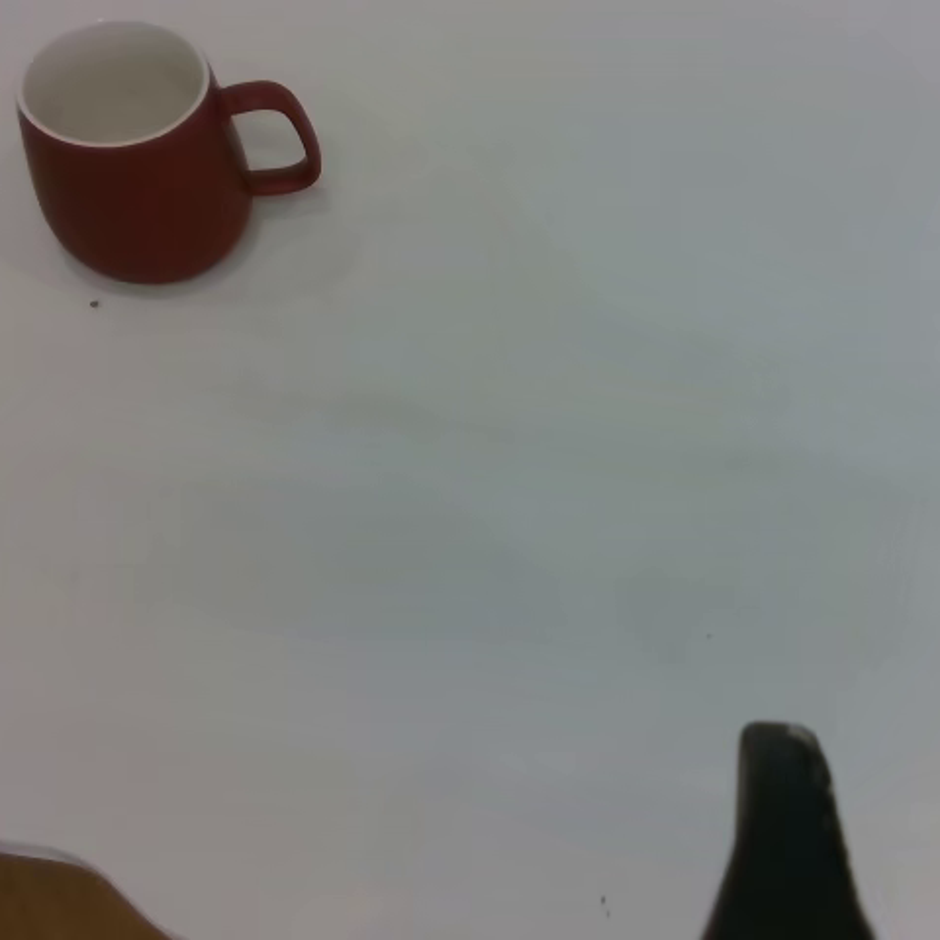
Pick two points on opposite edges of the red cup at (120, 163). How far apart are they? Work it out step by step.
Physical size: about 10.1 cm
Edges: (49, 224), (218, 82)
Apparent size = sqrt((218 - 49)^2 + (224 - 82)^2) = 221 px
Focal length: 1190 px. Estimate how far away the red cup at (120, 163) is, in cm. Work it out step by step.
Distance from the camera = focal length * physical size / apparent size = 1190 * 10.1 / 221 = 54.4 cm
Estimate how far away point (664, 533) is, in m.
0.522
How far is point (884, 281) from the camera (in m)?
0.603
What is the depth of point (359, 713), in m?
0.472
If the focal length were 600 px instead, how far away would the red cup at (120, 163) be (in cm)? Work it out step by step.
Distance from the camera = focal length * physical size / apparent size = 600 * 10.1 / 221 = 27.4 cm
